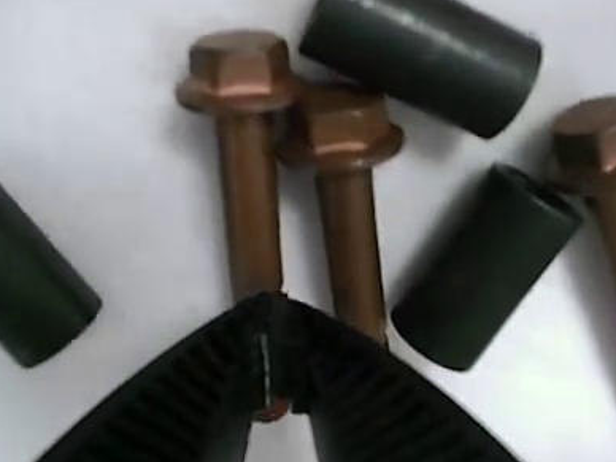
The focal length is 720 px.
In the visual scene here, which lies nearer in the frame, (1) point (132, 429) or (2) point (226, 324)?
(1) point (132, 429)

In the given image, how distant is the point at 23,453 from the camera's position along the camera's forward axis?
154 millimetres

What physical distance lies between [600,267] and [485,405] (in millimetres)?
37

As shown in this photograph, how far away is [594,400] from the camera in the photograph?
0.147m

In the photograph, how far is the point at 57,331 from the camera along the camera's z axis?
0.412 ft

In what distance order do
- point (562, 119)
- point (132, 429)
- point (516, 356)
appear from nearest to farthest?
point (132, 429), point (562, 119), point (516, 356)

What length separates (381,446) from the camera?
9.5 cm

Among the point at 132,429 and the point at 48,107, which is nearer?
the point at 132,429

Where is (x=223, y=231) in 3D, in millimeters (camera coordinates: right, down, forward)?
(-16, 0, 134)

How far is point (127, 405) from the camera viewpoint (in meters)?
0.103

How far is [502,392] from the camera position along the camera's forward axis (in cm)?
14.7

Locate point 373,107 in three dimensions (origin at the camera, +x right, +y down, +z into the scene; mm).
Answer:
(10, -20, 112)

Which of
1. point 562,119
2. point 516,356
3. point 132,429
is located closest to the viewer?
point 132,429

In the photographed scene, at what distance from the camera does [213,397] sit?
4.17 inches

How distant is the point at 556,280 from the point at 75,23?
0.099 meters

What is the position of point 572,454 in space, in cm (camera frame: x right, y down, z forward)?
(5.6, 4.7, 15.2)

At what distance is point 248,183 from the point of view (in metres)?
0.122

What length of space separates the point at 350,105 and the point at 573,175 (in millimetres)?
38

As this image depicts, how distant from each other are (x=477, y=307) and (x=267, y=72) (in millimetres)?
53

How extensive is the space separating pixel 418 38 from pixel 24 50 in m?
0.067

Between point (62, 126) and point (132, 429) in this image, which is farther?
point (62, 126)

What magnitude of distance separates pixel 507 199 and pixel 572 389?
52 millimetres

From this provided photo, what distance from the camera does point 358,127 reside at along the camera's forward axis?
113 millimetres
